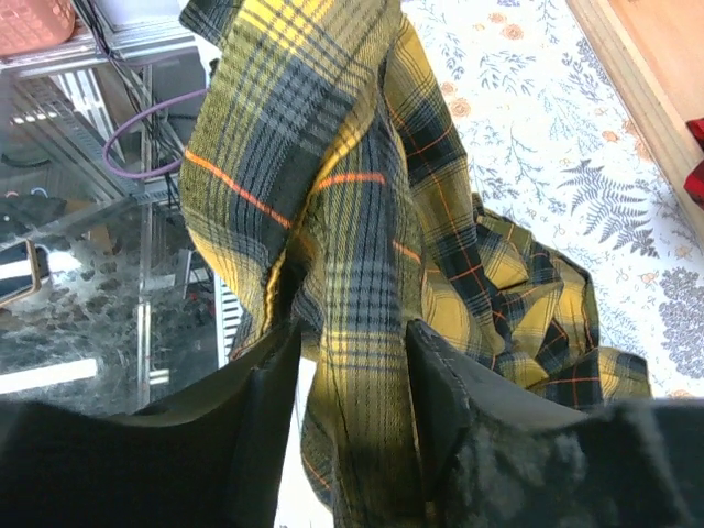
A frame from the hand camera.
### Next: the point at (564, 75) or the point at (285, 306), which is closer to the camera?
point at (285, 306)

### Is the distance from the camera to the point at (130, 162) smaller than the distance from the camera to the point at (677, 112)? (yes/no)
no

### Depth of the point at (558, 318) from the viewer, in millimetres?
466

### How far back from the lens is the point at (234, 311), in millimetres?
513

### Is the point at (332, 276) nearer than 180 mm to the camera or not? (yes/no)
yes

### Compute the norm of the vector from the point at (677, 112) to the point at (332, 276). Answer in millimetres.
619

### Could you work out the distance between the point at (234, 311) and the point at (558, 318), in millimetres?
368

